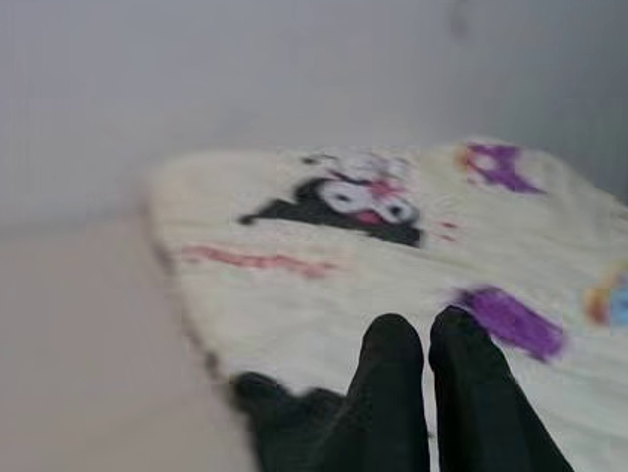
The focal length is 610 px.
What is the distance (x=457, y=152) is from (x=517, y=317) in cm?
36.9

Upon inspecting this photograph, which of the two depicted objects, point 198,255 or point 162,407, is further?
point 198,255

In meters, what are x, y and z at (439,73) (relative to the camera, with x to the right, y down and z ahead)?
(0.200, -0.257, 0.955)

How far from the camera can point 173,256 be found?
2.099ft

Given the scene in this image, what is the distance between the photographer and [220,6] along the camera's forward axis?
817 mm

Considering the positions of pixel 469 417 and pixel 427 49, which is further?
pixel 427 49

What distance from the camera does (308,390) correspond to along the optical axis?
16.20 inches

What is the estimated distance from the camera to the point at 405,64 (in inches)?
36.55

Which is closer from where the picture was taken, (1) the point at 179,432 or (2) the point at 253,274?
(1) the point at 179,432

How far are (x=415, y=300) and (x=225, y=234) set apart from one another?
22.7 cm

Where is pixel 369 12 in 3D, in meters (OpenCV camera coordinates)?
(0.082, -0.322, 0.884)

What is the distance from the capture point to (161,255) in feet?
2.27

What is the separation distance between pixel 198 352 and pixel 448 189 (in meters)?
0.40

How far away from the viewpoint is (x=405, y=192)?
760 mm

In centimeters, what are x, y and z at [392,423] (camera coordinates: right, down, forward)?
(0.9, 2.2, 7.0)

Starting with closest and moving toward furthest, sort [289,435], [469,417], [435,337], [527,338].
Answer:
[469,417] → [435,337] → [289,435] → [527,338]

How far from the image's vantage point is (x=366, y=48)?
89.9 centimetres

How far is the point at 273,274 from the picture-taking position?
1.938ft

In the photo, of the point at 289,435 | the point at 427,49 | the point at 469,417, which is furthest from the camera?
the point at 427,49

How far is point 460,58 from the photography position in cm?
96.0

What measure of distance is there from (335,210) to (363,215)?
34mm

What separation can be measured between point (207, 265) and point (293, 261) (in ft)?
0.28
